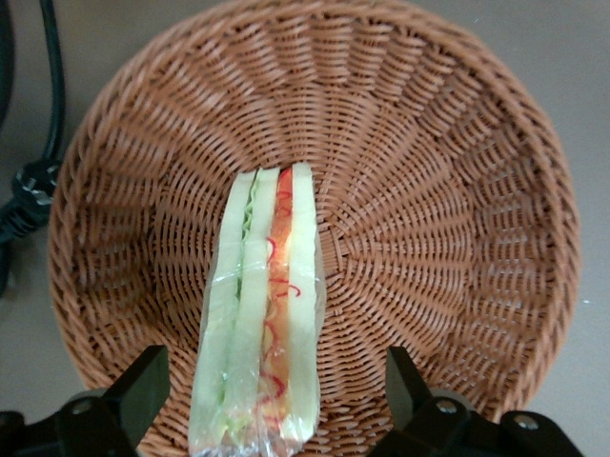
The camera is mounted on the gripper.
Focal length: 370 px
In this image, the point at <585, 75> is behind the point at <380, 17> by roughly 6 cm.
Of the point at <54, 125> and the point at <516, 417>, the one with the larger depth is the point at <54, 125>.
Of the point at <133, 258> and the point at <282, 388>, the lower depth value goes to the point at <282, 388>.
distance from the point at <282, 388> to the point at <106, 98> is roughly 17 cm
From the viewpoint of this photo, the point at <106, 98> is 19 cm away.
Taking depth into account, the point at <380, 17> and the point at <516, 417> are 19 cm apart.
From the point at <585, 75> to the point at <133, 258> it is 33 cm.
